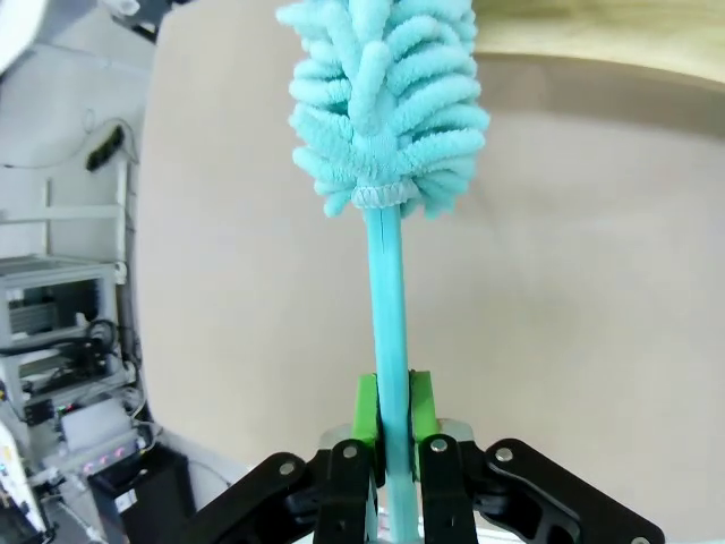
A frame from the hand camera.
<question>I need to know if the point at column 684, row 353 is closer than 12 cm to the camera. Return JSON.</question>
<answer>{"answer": false}</answer>
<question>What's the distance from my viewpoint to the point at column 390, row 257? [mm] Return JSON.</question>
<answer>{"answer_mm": 122}</answer>
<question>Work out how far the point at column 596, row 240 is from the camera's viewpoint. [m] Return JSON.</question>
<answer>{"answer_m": 0.303}</answer>
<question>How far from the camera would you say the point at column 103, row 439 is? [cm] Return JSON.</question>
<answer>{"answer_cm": 168.6}</answer>
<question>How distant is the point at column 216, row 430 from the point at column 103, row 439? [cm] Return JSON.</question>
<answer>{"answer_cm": 177.8}</answer>
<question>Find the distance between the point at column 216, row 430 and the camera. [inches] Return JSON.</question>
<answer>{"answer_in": 19.1}</answer>
